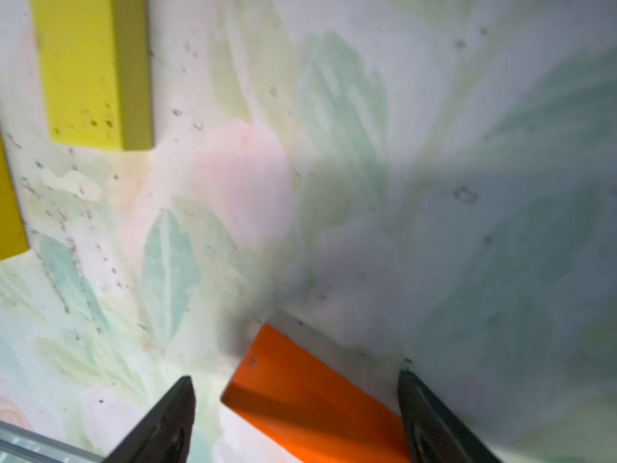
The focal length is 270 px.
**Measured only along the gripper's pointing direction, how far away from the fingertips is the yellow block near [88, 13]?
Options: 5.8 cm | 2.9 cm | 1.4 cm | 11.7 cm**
2.9 cm

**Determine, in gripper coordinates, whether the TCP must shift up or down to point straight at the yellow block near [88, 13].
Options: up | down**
up

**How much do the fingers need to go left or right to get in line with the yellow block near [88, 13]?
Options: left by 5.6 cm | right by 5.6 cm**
left by 5.6 cm

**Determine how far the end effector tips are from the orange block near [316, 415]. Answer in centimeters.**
1.3 cm.

